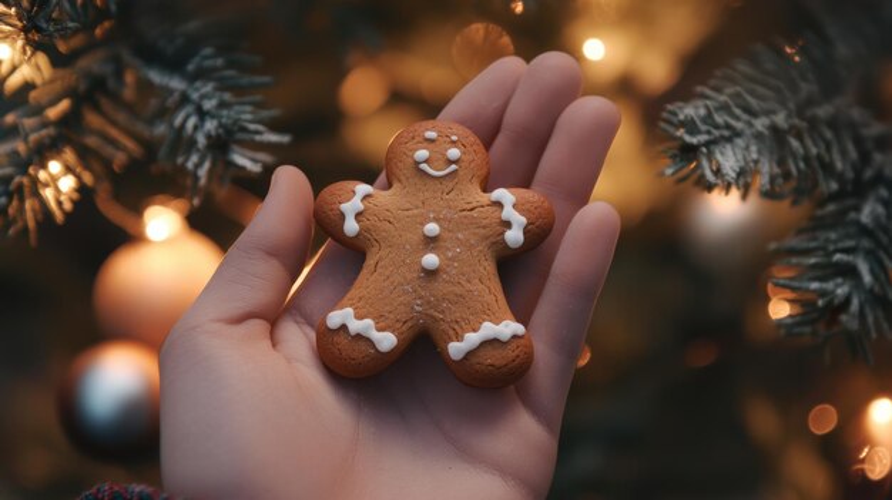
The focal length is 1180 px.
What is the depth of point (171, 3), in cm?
40.4
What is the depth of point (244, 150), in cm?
37.6
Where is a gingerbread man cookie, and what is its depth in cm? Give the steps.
Position in the image: (432, 261)
Opposite edges: (441, 121), (449, 366)
Span in pixels = sqrt((449 - 441)^2 + (366 - 121)^2) = 245 px
Real span: about 8.3 cm
Depth = focal length * real span / span in pixels = 1180 * 8.3 / 245 = 40.0 cm
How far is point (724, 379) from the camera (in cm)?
47.4
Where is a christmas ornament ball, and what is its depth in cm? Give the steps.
Position in the image: (153, 285)
Opposite edges: (100, 324), (211, 241)
Span in pixels = sqrt((211 - 100)^2 + (324 - 241)^2) = 139 px
Real span: about 5.0 cm
Depth = focal length * real span / span in pixels = 1180 * 5.0 / 139 = 42.4 cm
